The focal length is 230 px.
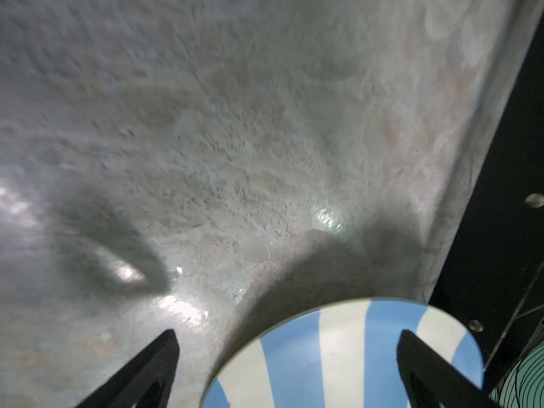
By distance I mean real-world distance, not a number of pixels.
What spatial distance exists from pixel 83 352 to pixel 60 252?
1.84 inches

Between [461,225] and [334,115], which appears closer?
[334,115]

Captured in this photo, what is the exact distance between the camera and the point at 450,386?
0.201 ft

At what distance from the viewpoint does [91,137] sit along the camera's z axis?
0.08m

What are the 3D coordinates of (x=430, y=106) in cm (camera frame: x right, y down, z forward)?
(10.4, -6.0, 14.4)

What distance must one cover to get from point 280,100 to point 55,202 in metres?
0.09

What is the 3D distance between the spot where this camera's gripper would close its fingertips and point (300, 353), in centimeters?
5.5

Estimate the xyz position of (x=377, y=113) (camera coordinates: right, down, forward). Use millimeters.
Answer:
(60, -48, 127)

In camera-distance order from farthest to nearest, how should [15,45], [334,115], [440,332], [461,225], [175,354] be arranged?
[461,225] → [440,332] → [334,115] → [175,354] → [15,45]

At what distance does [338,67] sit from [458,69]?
102 millimetres

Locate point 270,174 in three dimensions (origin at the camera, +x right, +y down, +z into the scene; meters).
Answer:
(0.000, -0.013, 0.110)

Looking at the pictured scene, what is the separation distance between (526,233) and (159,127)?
214 millimetres

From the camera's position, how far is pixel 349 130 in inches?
4.79

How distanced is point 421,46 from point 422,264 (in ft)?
0.59

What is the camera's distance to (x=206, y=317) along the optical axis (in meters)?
0.12

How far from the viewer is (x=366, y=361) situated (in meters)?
0.15

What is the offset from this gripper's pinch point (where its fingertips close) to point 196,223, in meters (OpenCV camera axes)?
(-0.039, -0.044, 0.008)

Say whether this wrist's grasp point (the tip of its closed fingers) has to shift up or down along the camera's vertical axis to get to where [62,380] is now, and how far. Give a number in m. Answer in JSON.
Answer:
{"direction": "down", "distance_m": 0.018}

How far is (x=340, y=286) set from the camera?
167 mm

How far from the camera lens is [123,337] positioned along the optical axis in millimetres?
107

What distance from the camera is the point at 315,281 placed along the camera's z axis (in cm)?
15.2

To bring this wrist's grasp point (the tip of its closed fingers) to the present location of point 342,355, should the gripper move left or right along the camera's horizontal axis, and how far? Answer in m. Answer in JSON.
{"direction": "right", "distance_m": 0.040}

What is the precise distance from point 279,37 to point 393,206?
0.424 ft

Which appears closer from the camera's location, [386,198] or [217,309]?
[217,309]

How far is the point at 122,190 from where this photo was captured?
0.09 m

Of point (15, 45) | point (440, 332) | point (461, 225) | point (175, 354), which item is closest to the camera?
point (15, 45)

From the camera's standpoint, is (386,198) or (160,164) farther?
(386,198)
